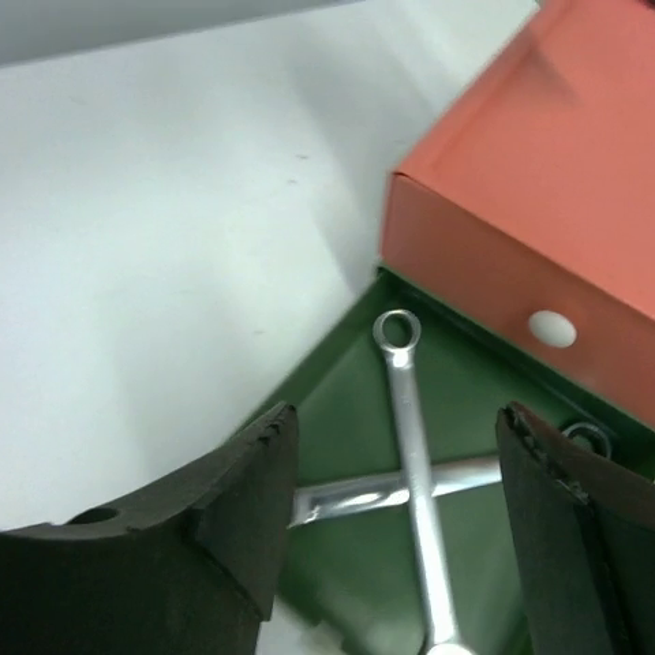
what sideways move puts the gripper in line with the orange drawer at pixel (627, 180) (mm)? Number only. Use signs: + is left. -103
Forward distance along the gripper's pointing direction, fingertips to the orange drawer at pixel (627, 180) (mm)? Number only. 127
Figure out the distance from the fingertips to the silver wrench at pixel (400, 369). Answer in mm. Number only. 174
